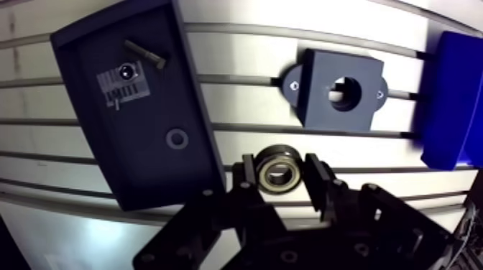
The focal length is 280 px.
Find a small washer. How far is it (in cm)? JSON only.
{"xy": [177, 138], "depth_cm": 28.2}
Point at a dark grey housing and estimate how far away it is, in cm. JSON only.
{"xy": [339, 93], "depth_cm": 26.7}
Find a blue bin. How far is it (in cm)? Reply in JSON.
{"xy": [452, 100], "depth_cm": 22.9}
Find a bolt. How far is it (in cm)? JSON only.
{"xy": [144, 53], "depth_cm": 23.4}
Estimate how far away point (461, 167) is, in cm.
32.0
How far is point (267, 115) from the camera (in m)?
0.280
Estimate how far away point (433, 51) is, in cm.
24.4
